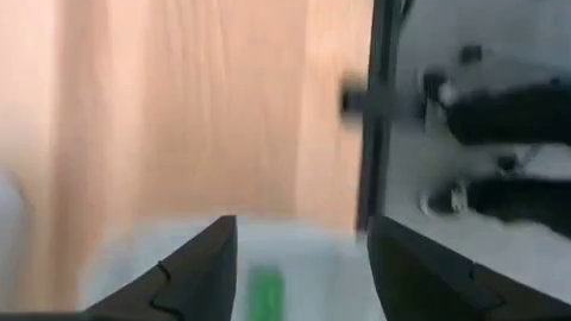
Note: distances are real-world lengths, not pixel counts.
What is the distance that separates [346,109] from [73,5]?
0.172m

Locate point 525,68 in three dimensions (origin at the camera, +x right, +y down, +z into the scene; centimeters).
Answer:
(74.8, -28.8, 123.1)

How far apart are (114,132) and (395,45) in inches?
7.45

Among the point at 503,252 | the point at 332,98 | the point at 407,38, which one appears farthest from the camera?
the point at 503,252

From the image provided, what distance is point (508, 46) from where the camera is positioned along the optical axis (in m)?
1.212

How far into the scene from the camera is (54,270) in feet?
0.688

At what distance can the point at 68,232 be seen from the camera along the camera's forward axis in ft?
0.693

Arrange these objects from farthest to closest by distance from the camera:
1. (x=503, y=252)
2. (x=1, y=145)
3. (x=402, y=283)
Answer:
(x=503, y=252) > (x=1, y=145) > (x=402, y=283)

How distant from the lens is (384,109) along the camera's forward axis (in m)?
0.264

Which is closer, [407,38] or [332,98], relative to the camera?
[332,98]

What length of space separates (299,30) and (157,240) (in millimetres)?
156

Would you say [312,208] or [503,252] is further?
[503,252]

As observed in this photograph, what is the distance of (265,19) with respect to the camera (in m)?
0.237

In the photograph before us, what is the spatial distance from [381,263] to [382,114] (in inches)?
7.17

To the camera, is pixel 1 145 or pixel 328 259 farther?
pixel 328 259

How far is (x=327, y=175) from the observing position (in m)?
0.256

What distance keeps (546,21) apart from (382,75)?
1.292m

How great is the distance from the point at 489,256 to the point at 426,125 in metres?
0.470

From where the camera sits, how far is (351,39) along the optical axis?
255 millimetres

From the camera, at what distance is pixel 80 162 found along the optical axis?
211mm

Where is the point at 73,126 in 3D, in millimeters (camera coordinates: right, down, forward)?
(-118, -19, 209)

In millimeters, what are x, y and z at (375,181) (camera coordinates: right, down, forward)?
(61, 14, 266)

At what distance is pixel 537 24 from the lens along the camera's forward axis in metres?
1.233
